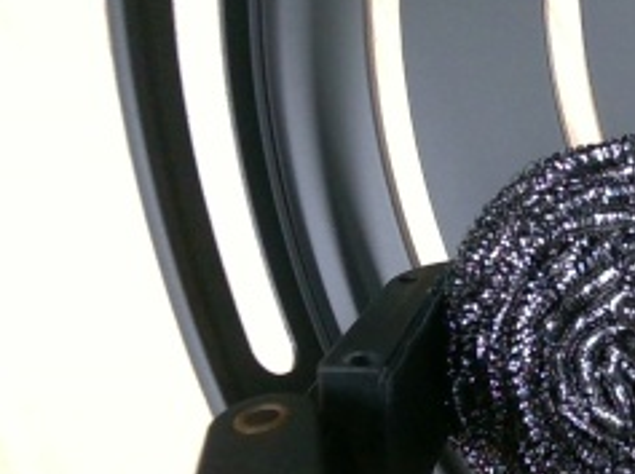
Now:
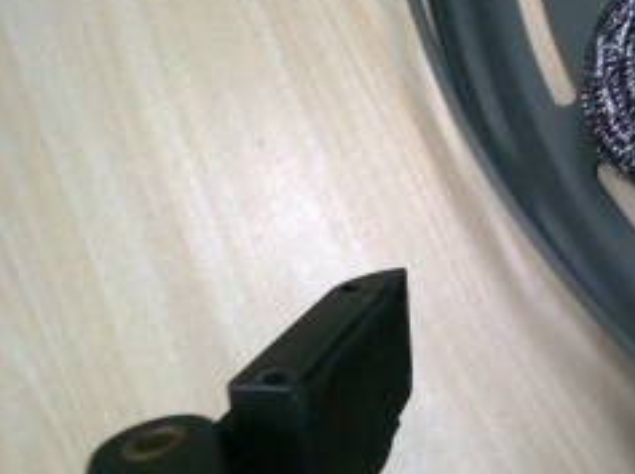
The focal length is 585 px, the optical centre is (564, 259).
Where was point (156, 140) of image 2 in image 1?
out of view
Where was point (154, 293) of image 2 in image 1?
out of view
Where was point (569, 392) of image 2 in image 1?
out of view
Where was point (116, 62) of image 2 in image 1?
out of view
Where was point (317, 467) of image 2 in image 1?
on the gripper
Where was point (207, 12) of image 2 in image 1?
out of view
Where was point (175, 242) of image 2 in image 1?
out of view
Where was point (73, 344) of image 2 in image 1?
out of view
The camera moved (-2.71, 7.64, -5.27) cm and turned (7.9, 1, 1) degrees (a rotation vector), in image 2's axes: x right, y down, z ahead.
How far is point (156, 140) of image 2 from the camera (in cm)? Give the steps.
Same point in image 1: out of view, so can't triangulate
Depth by eye ~ 18.8 cm
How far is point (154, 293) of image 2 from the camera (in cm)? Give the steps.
Same point in image 1: out of view, so can't triangulate
Depth by eye ~ 18.1 cm
